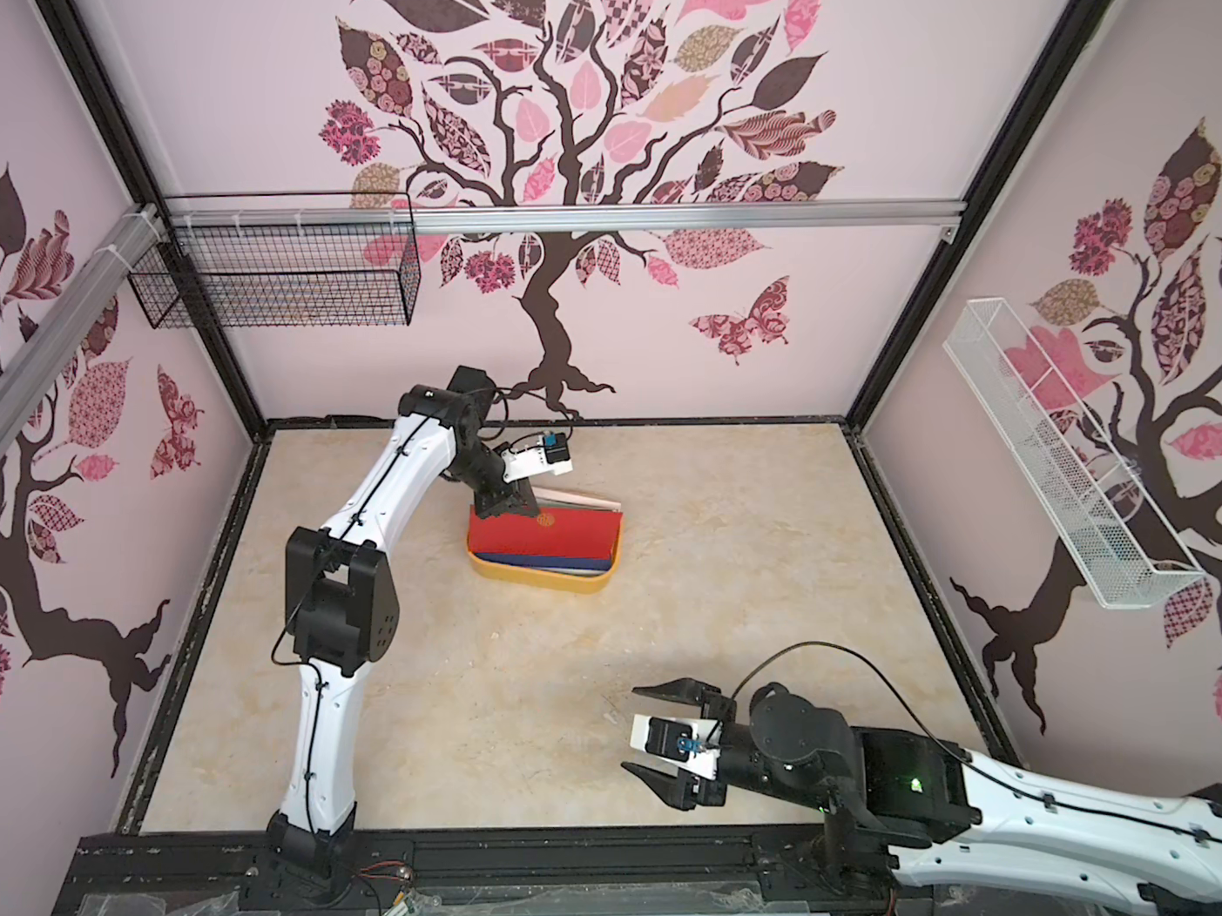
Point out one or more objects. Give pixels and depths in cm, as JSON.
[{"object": "black wire basket", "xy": [181, 282], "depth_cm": 100.1}, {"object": "white wire basket", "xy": [1097, 514], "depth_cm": 76.0}]
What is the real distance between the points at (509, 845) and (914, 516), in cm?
87.7
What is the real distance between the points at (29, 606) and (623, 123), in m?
0.96
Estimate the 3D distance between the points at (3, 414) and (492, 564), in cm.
61.3
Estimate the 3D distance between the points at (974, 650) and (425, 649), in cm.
83.9
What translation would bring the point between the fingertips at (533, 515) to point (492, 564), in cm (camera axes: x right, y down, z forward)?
-6.2, 8.0, 5.9
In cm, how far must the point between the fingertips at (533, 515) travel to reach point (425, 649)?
26.4
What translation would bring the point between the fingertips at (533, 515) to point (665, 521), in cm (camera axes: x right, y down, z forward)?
22.9, 2.2, 17.8
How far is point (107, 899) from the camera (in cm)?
73.9
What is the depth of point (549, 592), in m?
0.99
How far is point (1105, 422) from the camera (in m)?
0.75
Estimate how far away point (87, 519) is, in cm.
80.2
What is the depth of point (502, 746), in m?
0.85
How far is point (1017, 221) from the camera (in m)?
0.90
